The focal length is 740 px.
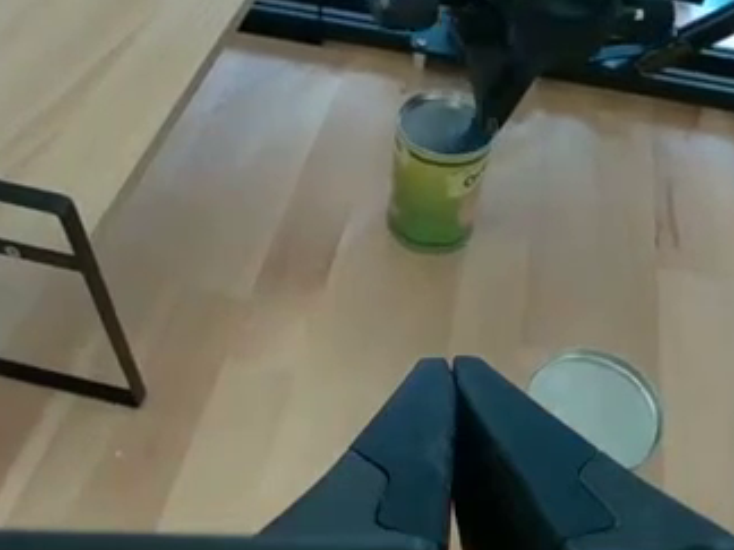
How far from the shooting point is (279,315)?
1.655 feet

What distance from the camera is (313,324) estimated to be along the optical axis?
500 millimetres

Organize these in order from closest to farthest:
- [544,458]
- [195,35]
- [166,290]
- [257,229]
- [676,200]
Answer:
[544,458], [195,35], [166,290], [257,229], [676,200]

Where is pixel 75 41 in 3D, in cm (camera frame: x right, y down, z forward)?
(-17.7, -14.2, 44.4)

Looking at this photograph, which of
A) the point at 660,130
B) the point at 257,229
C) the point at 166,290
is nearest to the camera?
the point at 166,290

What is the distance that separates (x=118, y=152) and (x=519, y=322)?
0.284 m

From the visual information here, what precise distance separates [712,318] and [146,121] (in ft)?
1.323

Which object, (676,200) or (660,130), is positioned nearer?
(676,200)

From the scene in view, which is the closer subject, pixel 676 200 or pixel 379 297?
pixel 379 297

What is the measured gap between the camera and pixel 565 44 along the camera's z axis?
0.382m

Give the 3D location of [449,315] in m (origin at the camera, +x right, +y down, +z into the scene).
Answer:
(0.057, 0.028, 0.511)

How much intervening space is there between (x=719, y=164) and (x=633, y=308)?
0.194 m

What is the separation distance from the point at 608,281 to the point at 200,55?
32.3 centimetres

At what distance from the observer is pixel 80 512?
1.359 ft

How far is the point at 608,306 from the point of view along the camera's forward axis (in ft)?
1.710

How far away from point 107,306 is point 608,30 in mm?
298

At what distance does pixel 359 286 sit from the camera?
52.3 centimetres

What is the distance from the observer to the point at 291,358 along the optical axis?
1.583 feet

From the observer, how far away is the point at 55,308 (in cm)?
49.9

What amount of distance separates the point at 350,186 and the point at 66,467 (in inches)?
11.33

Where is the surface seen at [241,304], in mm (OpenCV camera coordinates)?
(-87, 20, 508)

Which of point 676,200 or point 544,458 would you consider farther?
point 676,200

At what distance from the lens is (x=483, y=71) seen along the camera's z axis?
0.449 m
